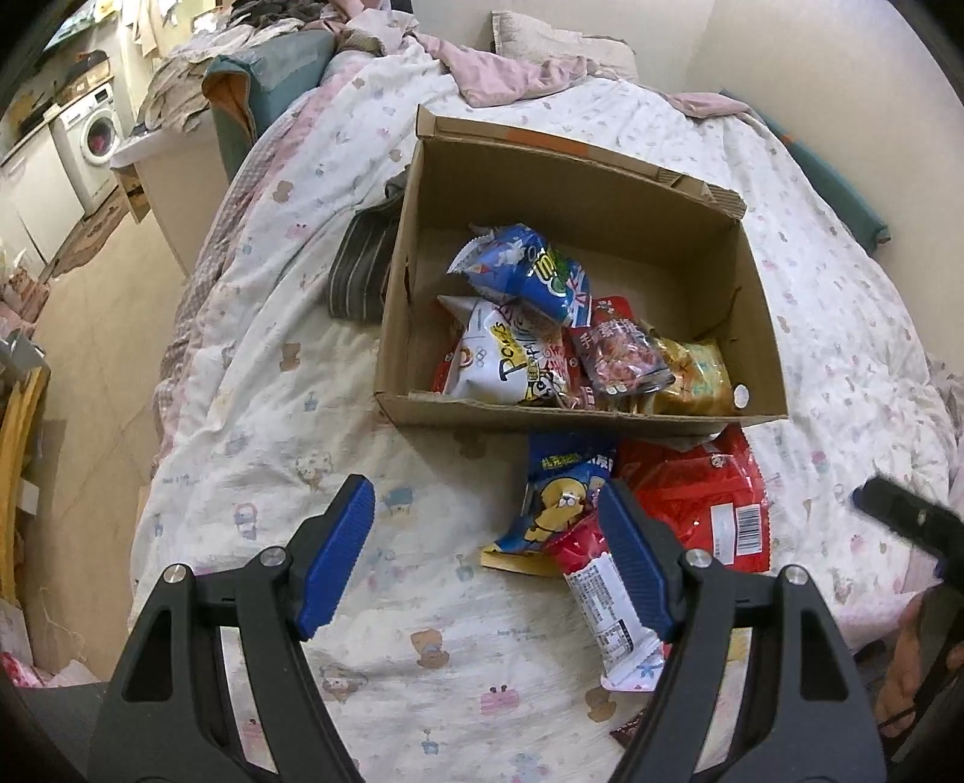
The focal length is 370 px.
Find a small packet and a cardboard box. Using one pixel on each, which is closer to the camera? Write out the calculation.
Small packet: pixel (510, 262), depth ≈ 23.8 cm
Cardboard box: pixel (654, 235), depth ≈ 29.2 cm
Compare the depths: 23.8 < 29.2
Closer: small packet
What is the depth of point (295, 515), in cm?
20.7
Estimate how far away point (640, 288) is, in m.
0.33
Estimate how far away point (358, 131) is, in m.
0.38
